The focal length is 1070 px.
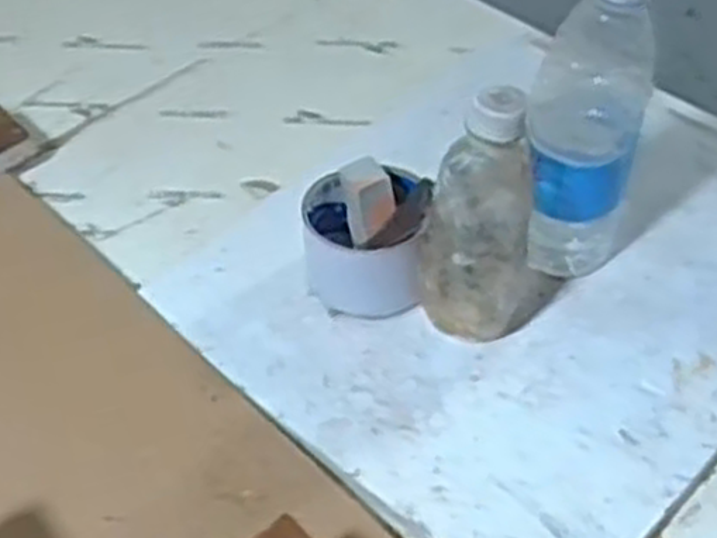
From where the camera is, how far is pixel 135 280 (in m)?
0.695

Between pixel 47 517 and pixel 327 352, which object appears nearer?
pixel 47 517

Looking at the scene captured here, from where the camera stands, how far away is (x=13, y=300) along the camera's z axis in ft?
2.267

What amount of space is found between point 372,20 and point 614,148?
348mm

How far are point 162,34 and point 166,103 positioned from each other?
0.088m

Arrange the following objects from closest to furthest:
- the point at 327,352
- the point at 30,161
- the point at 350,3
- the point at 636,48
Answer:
the point at 636,48
the point at 327,352
the point at 30,161
the point at 350,3

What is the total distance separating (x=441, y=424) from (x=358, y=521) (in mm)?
76

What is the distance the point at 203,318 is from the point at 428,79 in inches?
11.04

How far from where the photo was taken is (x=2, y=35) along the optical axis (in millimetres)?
887

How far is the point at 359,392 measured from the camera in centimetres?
61.8

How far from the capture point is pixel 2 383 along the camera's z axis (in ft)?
2.125

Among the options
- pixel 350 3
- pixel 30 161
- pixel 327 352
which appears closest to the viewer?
pixel 327 352

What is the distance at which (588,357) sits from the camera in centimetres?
62.6

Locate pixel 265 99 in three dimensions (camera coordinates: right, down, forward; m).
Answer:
(-0.071, -0.130, 0.819)

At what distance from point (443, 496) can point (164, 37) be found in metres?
0.482

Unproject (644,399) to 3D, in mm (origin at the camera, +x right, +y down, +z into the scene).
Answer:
(160, 73, 603)

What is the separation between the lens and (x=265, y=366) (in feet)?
2.074

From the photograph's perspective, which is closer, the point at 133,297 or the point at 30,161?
the point at 133,297

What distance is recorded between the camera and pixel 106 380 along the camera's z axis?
644mm

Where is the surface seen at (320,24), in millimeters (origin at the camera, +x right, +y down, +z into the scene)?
(-31, -202, 879)

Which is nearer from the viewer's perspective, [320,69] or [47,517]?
[47,517]

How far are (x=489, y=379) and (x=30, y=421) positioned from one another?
0.268 m

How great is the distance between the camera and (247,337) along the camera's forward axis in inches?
25.59
